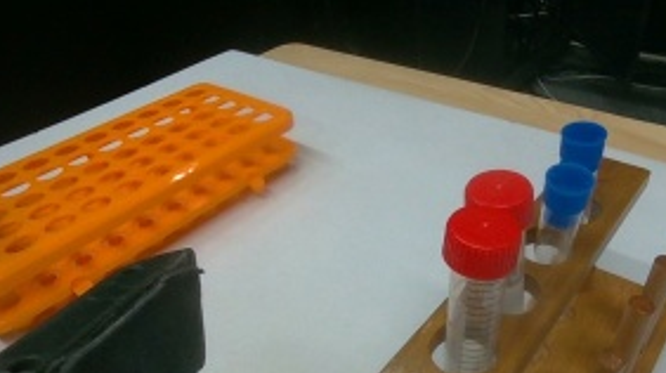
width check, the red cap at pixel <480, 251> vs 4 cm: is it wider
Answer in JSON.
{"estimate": false}
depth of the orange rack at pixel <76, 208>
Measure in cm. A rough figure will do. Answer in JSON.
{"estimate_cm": 31}
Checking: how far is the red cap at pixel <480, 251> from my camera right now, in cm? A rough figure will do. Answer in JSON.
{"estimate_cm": 13}
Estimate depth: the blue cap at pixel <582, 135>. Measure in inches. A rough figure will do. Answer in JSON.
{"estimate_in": 7}
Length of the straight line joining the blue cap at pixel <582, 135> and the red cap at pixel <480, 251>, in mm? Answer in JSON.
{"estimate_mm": 83}
